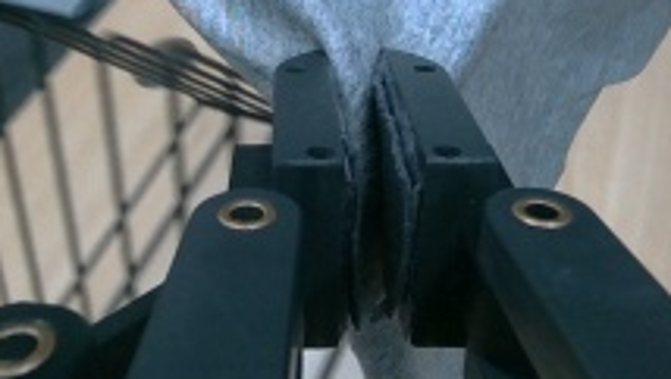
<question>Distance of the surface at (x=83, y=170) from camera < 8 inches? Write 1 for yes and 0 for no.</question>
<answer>0</answer>
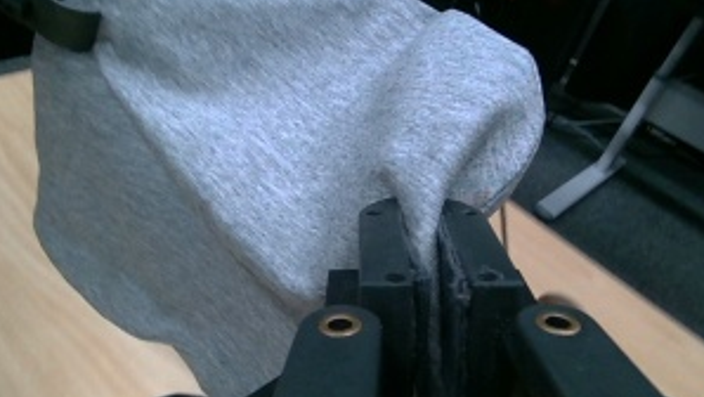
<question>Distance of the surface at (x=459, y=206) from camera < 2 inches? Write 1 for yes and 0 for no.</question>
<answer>0</answer>
